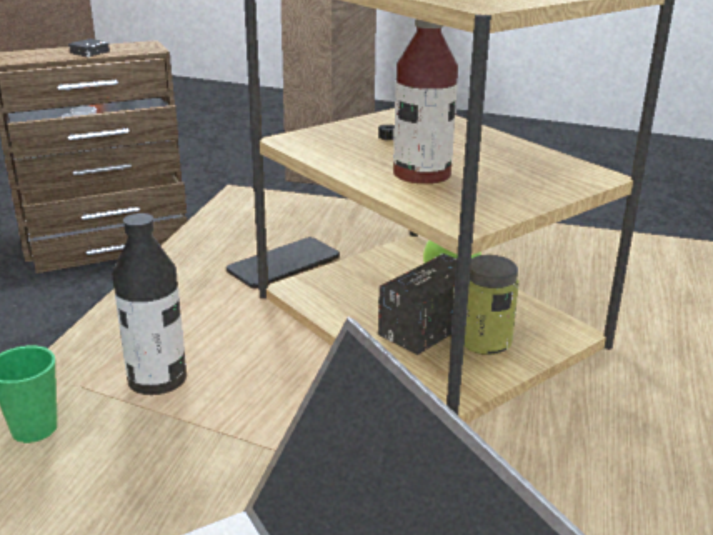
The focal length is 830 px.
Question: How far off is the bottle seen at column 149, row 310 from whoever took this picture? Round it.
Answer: 89 centimetres

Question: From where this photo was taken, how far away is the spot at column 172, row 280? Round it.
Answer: 89 centimetres

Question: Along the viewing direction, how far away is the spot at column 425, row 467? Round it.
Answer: 61 centimetres

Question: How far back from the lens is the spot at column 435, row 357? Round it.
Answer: 98 centimetres

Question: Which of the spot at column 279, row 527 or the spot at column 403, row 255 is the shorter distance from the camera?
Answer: the spot at column 279, row 527

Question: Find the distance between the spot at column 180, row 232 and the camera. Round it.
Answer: 132 centimetres

